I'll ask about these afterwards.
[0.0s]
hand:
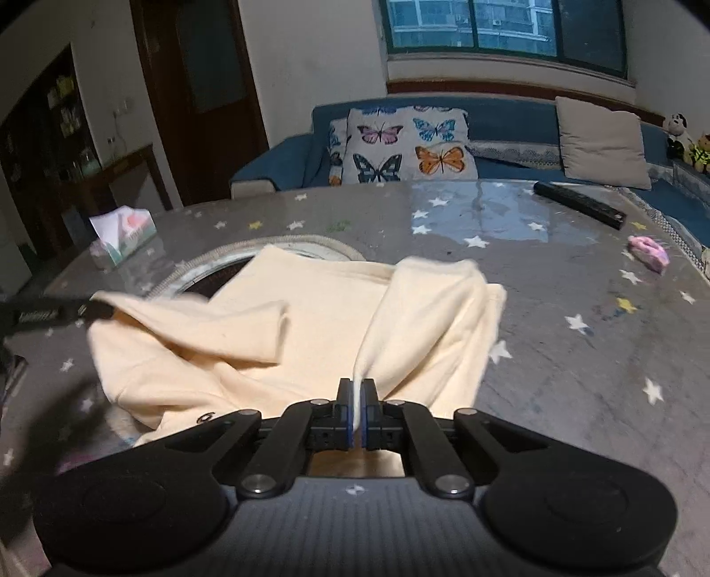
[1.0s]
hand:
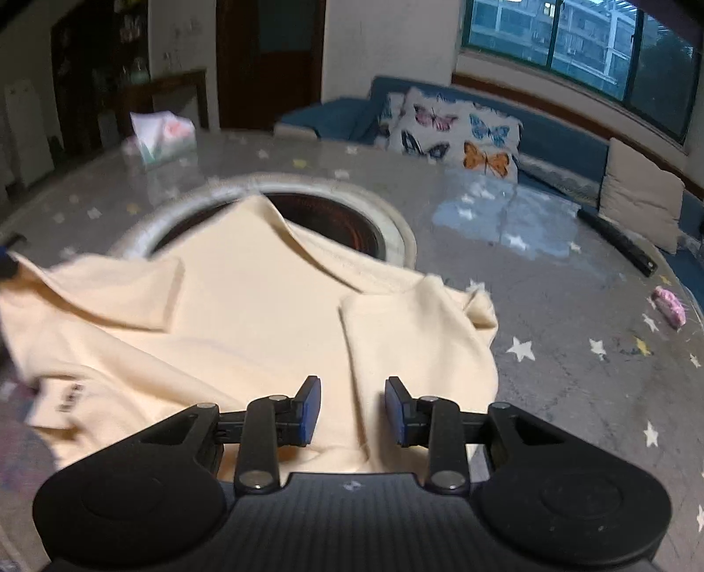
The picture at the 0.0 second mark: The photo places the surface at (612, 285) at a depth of 273 mm.
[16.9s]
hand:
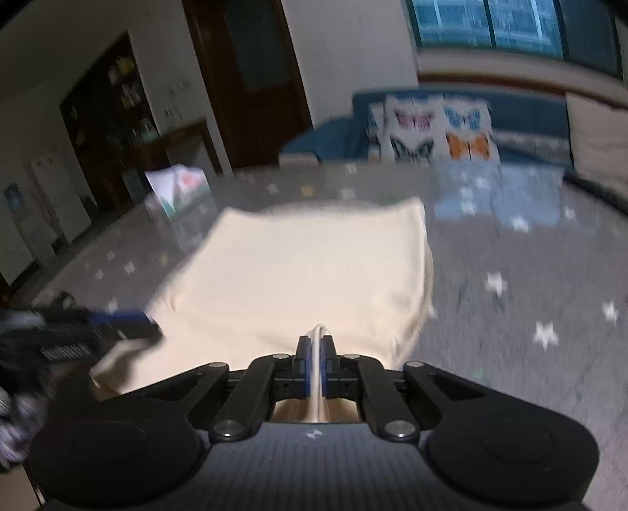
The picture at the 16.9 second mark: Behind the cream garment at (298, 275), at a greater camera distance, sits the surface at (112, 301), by 50 mm.
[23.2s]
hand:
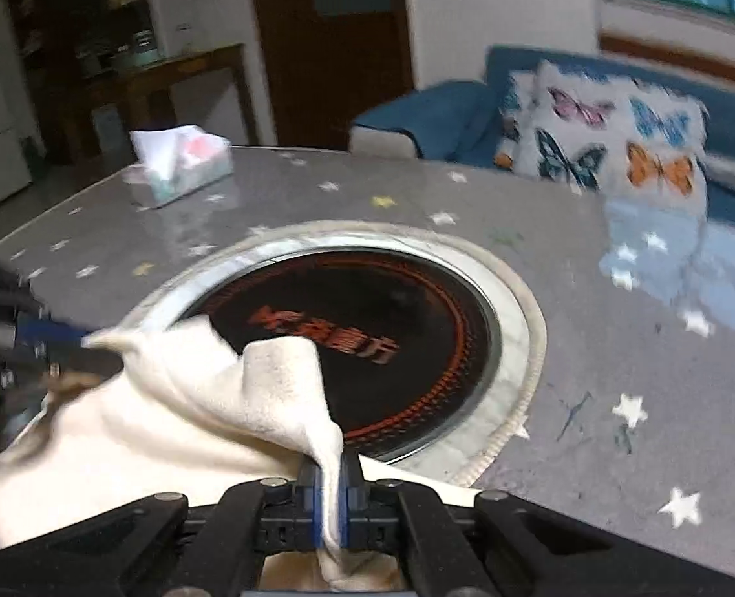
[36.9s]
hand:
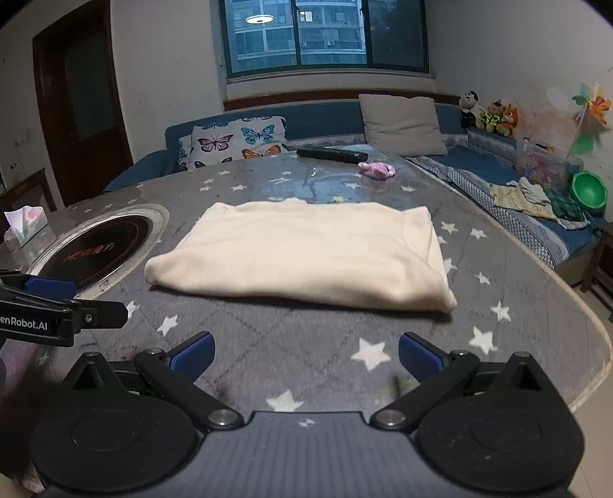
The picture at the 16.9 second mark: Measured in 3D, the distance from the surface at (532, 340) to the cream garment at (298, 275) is 223 mm.
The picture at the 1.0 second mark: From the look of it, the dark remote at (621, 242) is 364 mm from the camera.
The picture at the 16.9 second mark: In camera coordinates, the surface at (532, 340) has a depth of 170 mm.
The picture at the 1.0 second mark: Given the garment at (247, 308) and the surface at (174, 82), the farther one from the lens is the surface at (174, 82).
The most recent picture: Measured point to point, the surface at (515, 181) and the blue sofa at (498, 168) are 246 mm apart.
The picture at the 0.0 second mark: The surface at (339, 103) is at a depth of 1619 mm.
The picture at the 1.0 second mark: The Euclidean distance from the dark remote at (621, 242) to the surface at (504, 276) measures 281 mm.
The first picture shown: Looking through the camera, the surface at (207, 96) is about 1928 mm away.
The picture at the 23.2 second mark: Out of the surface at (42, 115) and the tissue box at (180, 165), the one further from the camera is the surface at (42, 115).
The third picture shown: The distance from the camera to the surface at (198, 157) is 2531 mm.
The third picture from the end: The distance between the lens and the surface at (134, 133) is 2137 mm.
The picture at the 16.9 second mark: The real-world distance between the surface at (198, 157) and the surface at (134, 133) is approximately 711 mm.
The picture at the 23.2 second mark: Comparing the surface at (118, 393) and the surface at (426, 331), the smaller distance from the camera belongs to the surface at (118, 393).
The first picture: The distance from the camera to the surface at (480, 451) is 68 mm.
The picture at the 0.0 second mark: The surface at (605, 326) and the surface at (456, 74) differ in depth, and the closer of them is the surface at (605, 326).
